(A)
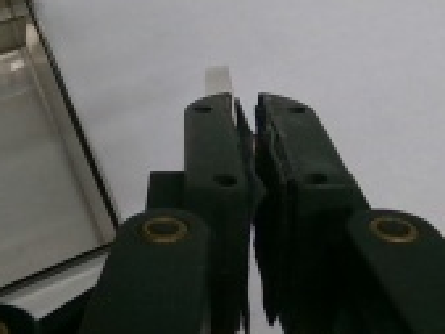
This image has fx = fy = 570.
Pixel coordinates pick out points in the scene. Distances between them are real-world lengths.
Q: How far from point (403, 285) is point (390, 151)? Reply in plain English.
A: distance from point (390, 151) to point (403, 285) is roughly 13.5 cm
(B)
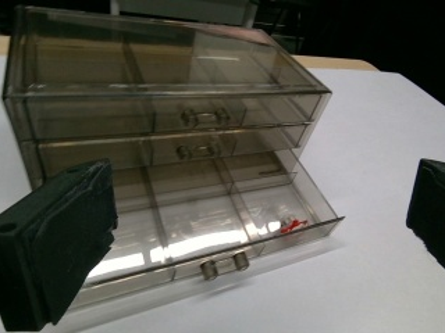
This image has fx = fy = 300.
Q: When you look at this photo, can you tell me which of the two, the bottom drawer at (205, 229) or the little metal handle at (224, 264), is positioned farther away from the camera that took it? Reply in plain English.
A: Of the bottom drawer at (205, 229) and the little metal handle at (224, 264), the one sitting further away is the bottom drawer.
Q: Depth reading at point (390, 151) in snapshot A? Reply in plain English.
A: Measured from the camera, point (390, 151) in snapshot A is 19.5 cm away.
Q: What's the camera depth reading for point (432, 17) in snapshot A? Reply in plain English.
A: The distance between the camera and point (432, 17) in snapshot A comes out to 21.5 cm.
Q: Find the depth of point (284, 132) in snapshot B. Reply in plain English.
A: The camera sees point (284, 132) in snapshot B at a depth of 27.7 cm.
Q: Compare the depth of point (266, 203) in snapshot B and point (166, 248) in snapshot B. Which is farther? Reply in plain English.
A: Given point (266, 203) in snapshot B and point (166, 248) in snapshot B, the farther one from the lens is point (266, 203) in snapshot B.
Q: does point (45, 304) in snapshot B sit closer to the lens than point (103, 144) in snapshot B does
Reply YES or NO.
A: YES
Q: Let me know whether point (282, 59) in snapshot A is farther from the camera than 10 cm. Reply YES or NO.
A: YES
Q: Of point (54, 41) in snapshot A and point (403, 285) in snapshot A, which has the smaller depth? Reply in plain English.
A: Of point (403, 285) in snapshot A and point (54, 41) in snapshot A, the one nearer the lens is point (403, 285) in snapshot A.
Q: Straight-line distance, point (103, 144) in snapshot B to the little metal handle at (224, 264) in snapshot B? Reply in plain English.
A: The Euclidean distance from point (103, 144) in snapshot B to the little metal handle at (224, 264) in snapshot B measures 12.0 cm.
